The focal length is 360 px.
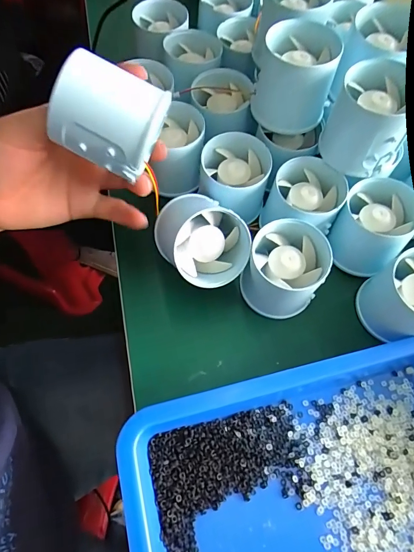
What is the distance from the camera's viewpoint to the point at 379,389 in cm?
24.5

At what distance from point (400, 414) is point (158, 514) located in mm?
164

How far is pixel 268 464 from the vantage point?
222mm

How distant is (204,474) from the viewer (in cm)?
21.6

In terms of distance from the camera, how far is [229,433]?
8.99 inches

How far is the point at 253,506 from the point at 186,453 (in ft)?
0.160

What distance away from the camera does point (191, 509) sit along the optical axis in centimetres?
21.0

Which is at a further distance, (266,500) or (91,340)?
(91,340)

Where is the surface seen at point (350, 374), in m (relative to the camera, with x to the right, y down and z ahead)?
(0.097, 0.067, 0.247)

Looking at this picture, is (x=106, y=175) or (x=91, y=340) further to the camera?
(x=91, y=340)

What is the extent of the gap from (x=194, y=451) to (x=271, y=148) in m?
0.217

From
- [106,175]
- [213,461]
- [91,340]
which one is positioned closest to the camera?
[213,461]

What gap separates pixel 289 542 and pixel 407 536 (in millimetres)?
69

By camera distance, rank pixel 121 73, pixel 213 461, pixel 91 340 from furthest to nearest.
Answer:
pixel 91 340, pixel 213 461, pixel 121 73

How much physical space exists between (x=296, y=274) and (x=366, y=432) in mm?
110

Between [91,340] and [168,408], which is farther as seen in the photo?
[91,340]

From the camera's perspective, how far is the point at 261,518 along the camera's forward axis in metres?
0.211

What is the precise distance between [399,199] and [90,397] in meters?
0.347

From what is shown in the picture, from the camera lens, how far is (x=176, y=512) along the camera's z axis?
0.208 metres

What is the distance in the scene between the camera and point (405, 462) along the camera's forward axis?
0.225 metres

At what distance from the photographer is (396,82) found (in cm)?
24.1

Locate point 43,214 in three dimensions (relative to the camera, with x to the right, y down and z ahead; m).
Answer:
(-0.109, -0.041, 0.242)

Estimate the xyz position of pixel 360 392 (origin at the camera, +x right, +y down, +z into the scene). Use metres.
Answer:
(0.103, 0.078, 0.244)
